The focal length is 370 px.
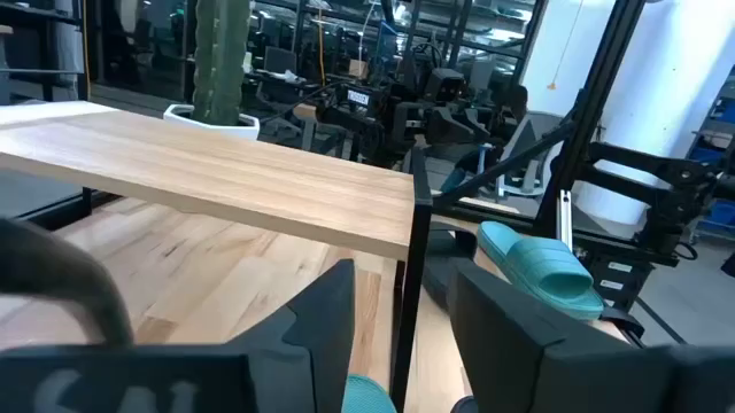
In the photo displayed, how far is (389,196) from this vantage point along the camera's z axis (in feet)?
1.086

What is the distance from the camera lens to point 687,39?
3.976 meters

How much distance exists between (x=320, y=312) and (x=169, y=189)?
0.226 meters

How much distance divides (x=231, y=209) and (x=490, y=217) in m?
0.660

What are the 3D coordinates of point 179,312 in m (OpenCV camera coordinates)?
(-0.186, 0.100, 0.360)

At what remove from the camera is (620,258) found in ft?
2.606

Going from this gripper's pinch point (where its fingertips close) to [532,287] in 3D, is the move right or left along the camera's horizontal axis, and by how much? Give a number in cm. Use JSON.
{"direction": "right", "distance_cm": 21.7}

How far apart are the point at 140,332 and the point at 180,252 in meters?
0.142

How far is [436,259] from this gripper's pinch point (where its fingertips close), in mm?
450

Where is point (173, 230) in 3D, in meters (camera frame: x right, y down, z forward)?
(-0.266, 0.027, 0.501)

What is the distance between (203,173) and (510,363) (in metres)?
0.284

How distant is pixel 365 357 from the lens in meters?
0.360

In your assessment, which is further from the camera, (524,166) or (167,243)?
(524,166)

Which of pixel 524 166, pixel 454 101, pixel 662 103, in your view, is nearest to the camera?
pixel 454 101

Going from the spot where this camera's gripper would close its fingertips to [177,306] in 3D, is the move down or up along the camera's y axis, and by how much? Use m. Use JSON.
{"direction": "down", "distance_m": 0.077}

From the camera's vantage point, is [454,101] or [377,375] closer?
[377,375]

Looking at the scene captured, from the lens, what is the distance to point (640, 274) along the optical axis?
0.797 metres

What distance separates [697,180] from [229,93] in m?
0.887

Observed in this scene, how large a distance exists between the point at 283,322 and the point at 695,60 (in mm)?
5530

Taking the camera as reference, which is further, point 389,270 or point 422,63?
point 422,63

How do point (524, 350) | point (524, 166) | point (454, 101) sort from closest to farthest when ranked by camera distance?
1. point (524, 350)
2. point (454, 101)
3. point (524, 166)

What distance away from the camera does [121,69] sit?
15.031 feet

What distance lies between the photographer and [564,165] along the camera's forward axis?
742mm

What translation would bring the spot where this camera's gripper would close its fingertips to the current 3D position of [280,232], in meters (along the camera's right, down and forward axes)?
(-0.071, -0.004, 0.142)

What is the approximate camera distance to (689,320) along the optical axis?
2698 mm

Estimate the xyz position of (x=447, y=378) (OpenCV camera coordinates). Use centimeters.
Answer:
(7.4, 16.2, 35.6)

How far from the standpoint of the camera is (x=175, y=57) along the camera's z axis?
451.2 cm
